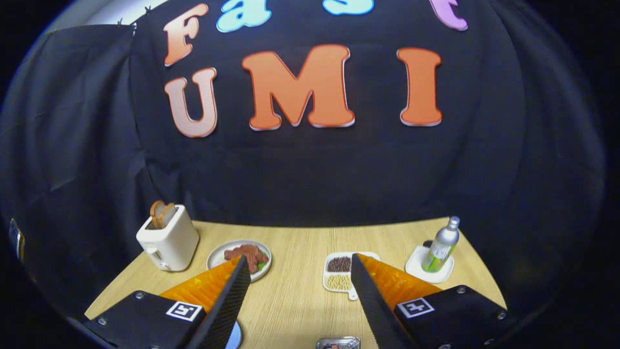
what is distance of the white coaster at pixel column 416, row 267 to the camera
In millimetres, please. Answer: 469 mm
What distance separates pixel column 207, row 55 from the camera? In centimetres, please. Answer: 62.4 cm
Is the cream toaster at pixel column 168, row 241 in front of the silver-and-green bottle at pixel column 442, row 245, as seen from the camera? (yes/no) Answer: no
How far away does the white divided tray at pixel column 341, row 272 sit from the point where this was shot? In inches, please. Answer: 19.6 in
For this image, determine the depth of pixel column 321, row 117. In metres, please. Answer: 0.673 m
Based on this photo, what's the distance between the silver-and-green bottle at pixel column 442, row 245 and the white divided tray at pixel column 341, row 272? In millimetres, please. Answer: 269 mm
